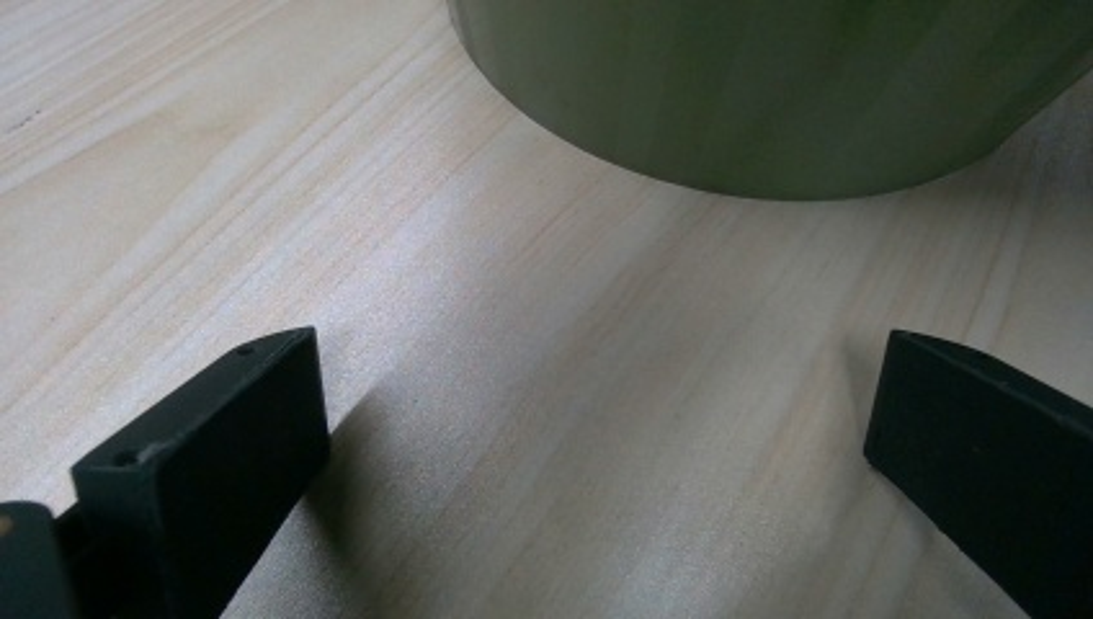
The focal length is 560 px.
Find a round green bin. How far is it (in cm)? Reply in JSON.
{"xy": [774, 88], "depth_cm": 9.3}
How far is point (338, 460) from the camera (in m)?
0.096
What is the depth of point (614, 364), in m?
0.104
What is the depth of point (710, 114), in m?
0.103
